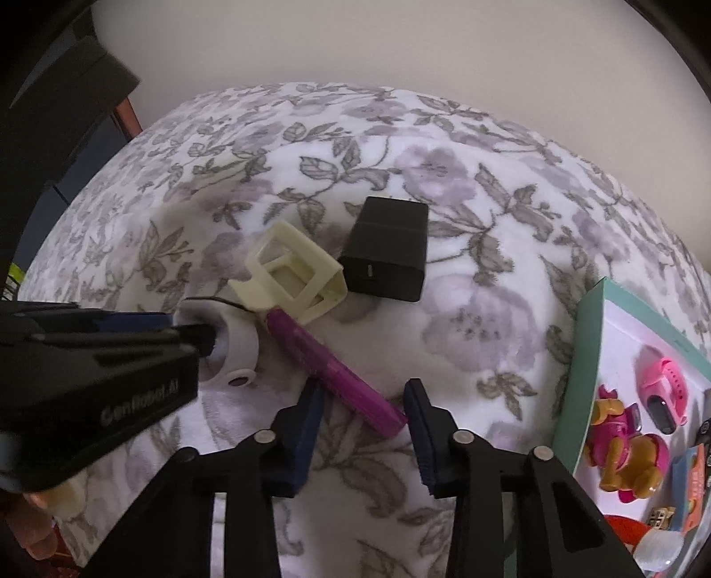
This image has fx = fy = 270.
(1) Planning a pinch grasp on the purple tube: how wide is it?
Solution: Around 1.3 centimetres
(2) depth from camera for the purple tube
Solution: Around 12.1 centimetres
